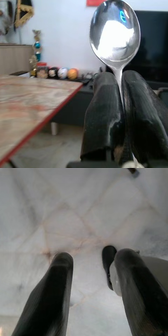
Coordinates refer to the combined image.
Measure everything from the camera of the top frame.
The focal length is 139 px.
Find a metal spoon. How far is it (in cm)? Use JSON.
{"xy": [115, 33], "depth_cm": 11.0}
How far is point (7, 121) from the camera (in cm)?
39.2
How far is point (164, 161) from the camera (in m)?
0.06
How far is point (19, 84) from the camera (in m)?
0.77
